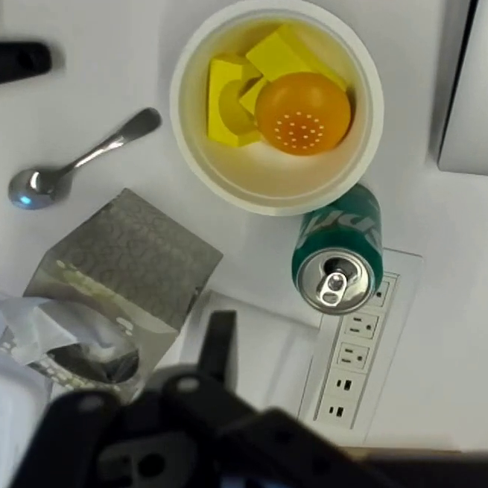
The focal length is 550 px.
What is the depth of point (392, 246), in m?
0.490
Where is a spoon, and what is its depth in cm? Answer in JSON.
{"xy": [39, 185], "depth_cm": 49.1}
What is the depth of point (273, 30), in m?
0.387
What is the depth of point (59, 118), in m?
0.470
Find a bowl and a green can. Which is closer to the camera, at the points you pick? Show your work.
Bowl: pixel (274, 183), depth ≈ 43.0 cm
Green can: pixel (337, 254), depth ≈ 35.9 cm
Depths: 35.9 < 43.0
Closer to the camera: green can
